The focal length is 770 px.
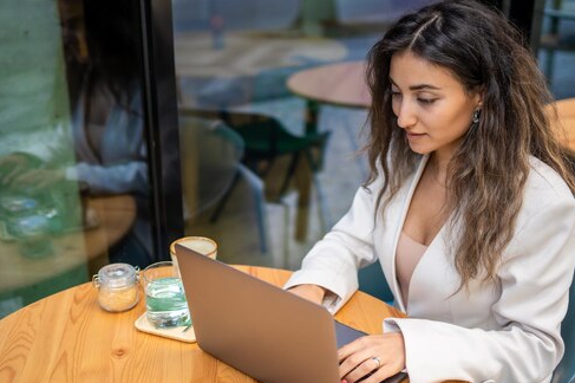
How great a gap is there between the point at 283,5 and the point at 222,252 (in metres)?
1.02

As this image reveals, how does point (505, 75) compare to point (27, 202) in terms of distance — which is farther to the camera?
point (27, 202)

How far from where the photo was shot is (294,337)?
48.7 inches

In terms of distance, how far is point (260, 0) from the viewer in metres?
2.93

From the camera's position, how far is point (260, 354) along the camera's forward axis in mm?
1365

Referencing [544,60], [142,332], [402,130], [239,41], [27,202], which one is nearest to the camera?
[142,332]

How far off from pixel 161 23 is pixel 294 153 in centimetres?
108

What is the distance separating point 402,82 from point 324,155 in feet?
5.72

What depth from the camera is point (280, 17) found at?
9.92ft

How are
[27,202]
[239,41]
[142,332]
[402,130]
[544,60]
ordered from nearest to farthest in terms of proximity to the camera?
[142,332], [402,130], [27,202], [239,41], [544,60]

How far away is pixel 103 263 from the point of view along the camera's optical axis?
269 centimetres

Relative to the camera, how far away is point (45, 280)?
2.60m

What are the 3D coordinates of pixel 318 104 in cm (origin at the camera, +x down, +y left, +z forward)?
(-37, -13, 329)

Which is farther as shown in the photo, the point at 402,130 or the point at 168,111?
the point at 168,111

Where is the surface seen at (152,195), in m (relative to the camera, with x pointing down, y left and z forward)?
(0.01, 0.46, 2.64)

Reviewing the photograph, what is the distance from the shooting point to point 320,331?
118 centimetres

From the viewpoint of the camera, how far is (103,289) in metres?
1.67

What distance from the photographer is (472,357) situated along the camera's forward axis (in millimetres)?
1488

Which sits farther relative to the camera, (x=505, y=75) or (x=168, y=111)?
(x=168, y=111)

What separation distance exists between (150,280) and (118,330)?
0.46 ft

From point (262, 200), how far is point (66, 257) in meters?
0.96

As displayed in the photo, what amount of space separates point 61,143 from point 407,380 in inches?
59.7

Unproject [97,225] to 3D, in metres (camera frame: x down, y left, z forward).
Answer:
(0.12, 0.65, 2.65)
